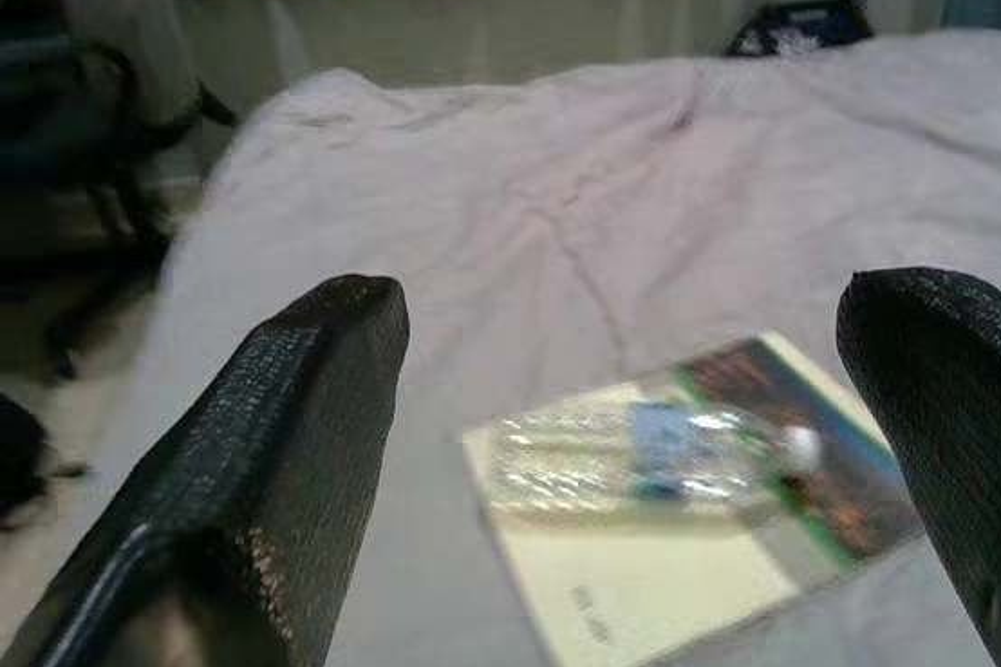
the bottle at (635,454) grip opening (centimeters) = 6.7
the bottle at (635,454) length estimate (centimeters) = 21.8
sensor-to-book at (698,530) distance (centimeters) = 45.6
